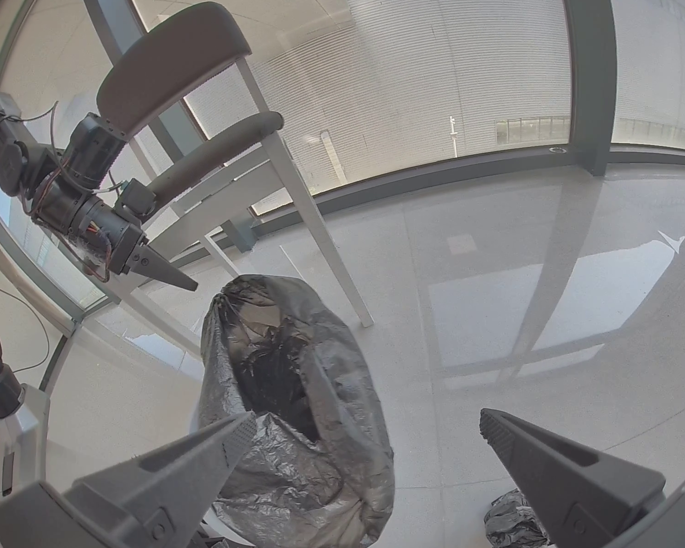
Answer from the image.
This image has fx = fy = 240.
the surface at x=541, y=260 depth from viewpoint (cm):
45.1
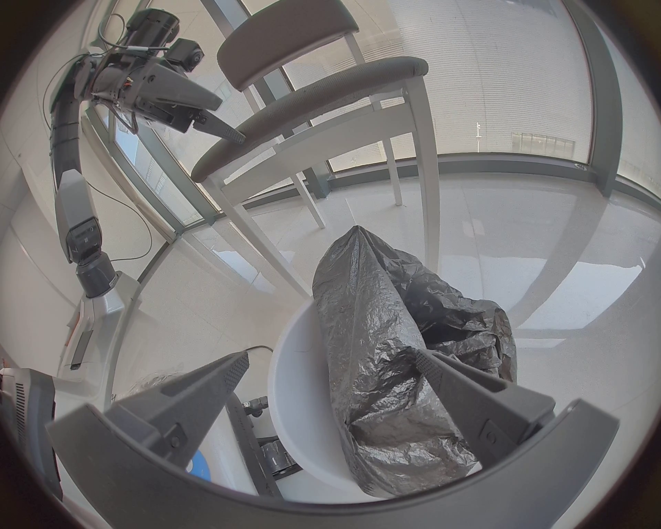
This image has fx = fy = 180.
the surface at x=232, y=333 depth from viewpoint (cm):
58.2
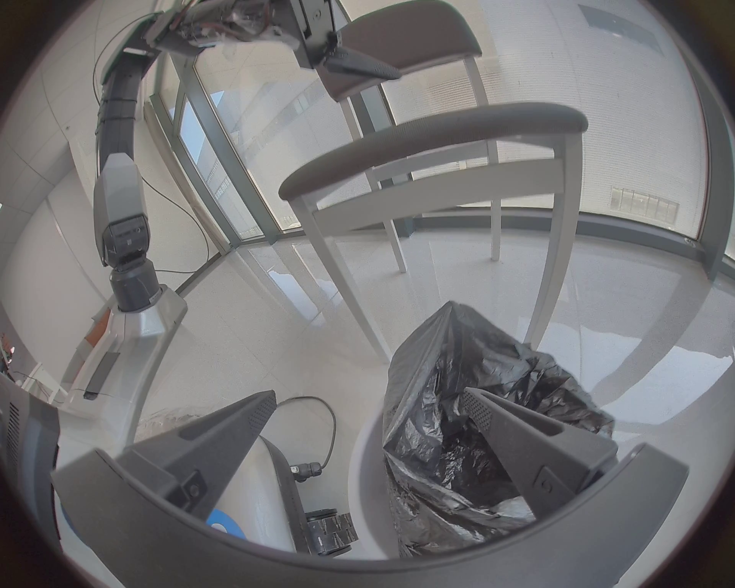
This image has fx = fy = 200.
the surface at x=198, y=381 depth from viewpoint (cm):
69.6
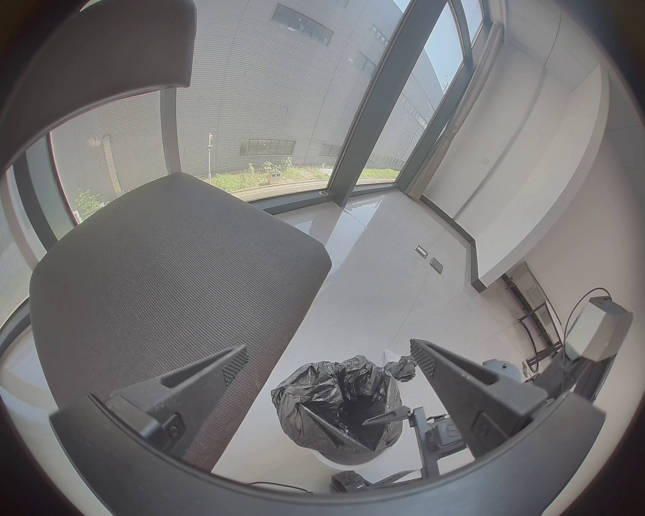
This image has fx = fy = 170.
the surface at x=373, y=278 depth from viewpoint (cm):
89.3
